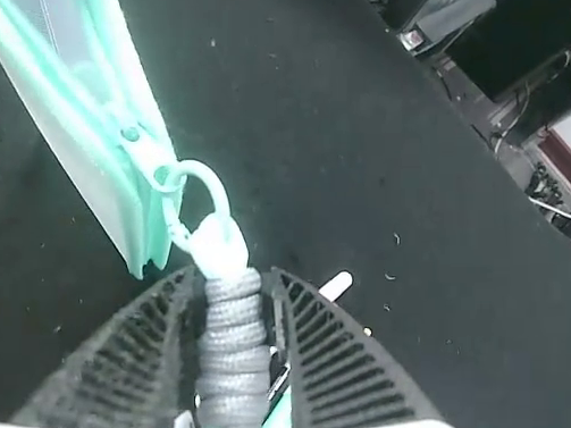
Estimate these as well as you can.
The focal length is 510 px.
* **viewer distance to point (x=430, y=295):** 15 in.
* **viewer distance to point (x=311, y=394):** 4 in.
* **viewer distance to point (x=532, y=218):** 18 in.
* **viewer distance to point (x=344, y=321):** 4 in.
